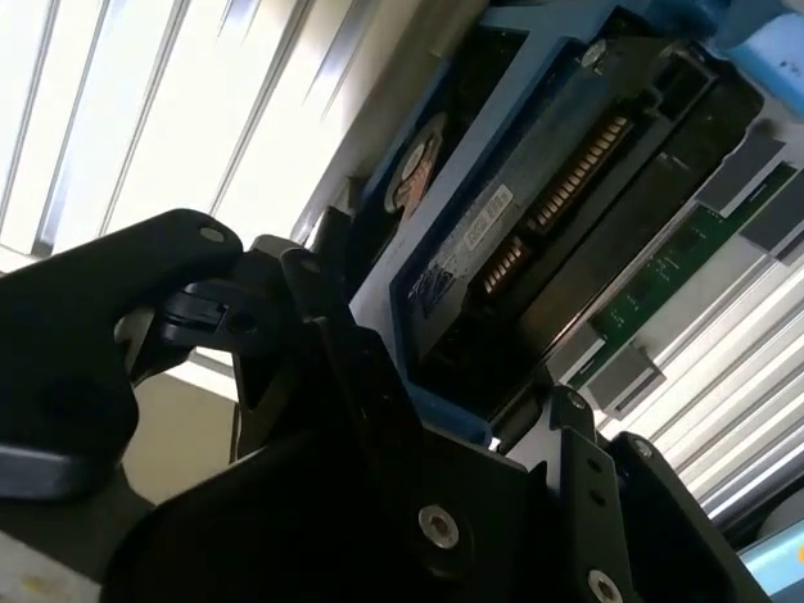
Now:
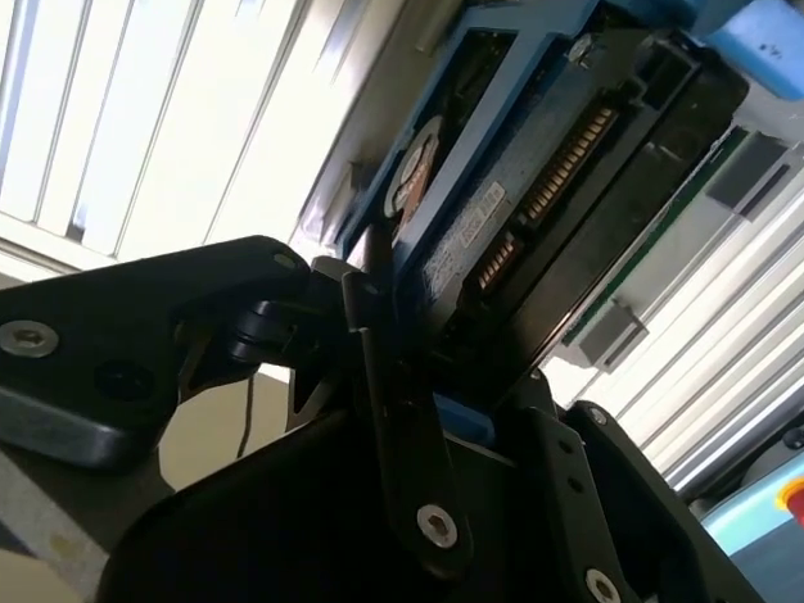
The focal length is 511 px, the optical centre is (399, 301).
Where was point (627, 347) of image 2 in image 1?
[640, 393]
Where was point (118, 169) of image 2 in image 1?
[91, 183]
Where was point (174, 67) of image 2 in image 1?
[154, 73]
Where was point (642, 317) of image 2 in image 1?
[658, 360]
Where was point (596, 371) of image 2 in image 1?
[605, 417]
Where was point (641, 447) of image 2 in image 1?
hidden
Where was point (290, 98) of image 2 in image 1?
[285, 112]
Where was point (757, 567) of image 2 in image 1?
out of view
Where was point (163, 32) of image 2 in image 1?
[143, 34]
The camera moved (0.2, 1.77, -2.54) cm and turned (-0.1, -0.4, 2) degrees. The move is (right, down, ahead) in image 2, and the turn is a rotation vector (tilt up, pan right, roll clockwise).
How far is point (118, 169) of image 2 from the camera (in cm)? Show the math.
In image 1: (91, 183)
Lens distortion: small
Without the rotation = (91, 183) rotated by (0.1, 0.4, -2) degrees = (92, 193)
Disparity in x = 92 - 118 = -26 px
Pixels from centre = 92 - 399 = -307 px
Depth = (focal length * move right - pixels from centre * move ahead) / disparity = (511 * 0.2 - (-307) * (-2.54)) / (-26) = (102.2 - 779.78) / (-26) = -677.58 / (-26) = 26.1 cm
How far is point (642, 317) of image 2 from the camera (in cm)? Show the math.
In image 1: (658, 360)
Lens distortion: small
Without the rotation = (658, 360) rotated by (0.1, 0.4, -2) degrees = (664, 350)
Disparity in y = 350 - 317 = 33 px
Pixels from centre = 350 - 301 = 49 px
Depth = (focal length * move down - pixels from centre * move ahead) / disparity = (511 * 1.77 - 49 * (-2.54)) / 33 = (904.47 - (-124.46)) / 33 = 1028.93 / 33 = 31.2 cm
